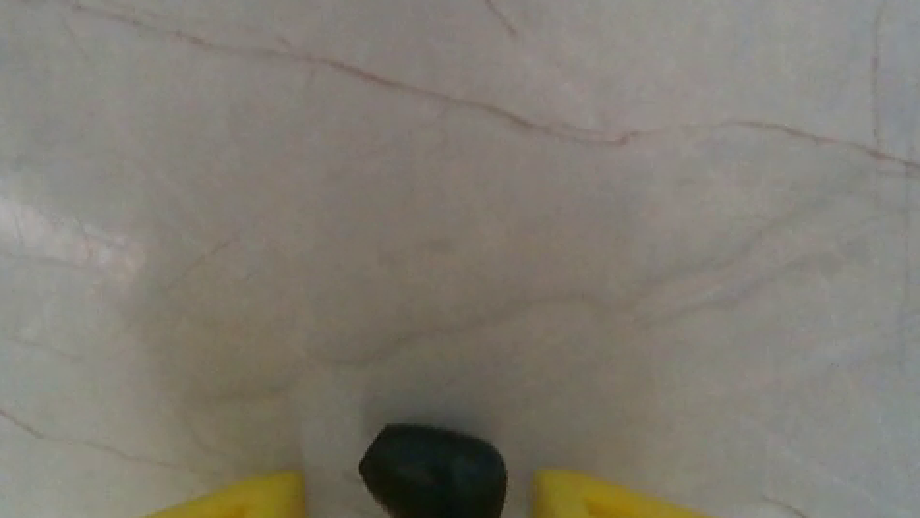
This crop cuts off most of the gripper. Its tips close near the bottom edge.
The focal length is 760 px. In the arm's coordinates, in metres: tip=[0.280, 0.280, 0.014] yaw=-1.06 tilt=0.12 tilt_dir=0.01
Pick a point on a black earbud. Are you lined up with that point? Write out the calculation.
Black earbud: pixel (433, 515)
Spot straight below the gripper: (416, 511)
Offset right in the picture ≈ 0.002 m
Offset up in the picture ≈ 0.007 m
Picture right, in the arm's axes = (cos(yaw), sin(yaw)) = (cos(-1.06), sin(-1.06)) = (0.489, -0.872)
Picture up, in the arm's axes = (-sin(yaw), cos(yaw)) = (0.872, 0.489)
Move = offset right × picture right + offset up × picture up = 0.002 × (0.489, -0.872) + 0.007 × (0.872, 0.489) = (0.007, 0.002) m
New position = tip + move = (0.280, 0.280) + (0.007, 0.002) = (0.287, 0.282) m
Length of the move = √(0.007² + 0.002²) = 0.007 m
Lined up (within 0.02 m)? 0.007 < 0.02, so yes
